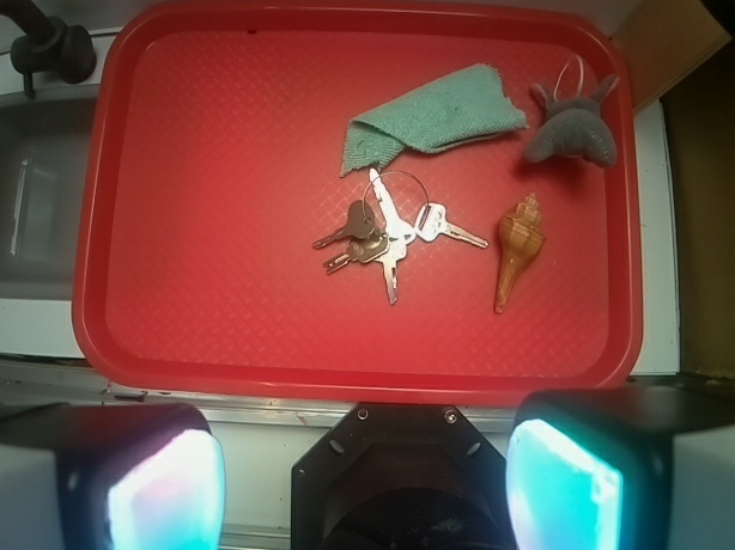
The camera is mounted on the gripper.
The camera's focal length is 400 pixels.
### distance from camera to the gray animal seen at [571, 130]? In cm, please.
26.5cm

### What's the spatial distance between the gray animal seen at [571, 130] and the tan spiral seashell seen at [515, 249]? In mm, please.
88mm

